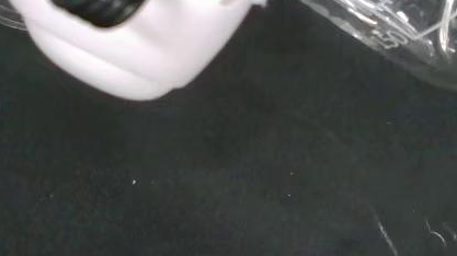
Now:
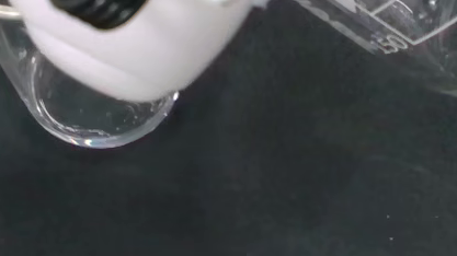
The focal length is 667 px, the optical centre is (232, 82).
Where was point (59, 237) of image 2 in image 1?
out of view
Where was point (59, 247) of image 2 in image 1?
out of view
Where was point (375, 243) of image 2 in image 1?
[274, 196]
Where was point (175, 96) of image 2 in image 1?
out of view
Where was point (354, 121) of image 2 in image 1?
[285, 73]
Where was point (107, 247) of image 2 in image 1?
[4, 140]
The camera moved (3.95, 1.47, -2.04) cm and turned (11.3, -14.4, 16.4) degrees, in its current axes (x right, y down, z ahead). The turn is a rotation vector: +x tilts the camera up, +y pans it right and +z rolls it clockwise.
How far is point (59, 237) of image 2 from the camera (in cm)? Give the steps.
In image 1: out of view, so can't triangulate
Estimated depth ≈ 23.9 cm
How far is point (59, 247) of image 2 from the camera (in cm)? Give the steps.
In image 1: out of view, so can't triangulate
Estimated depth ≈ 23.8 cm
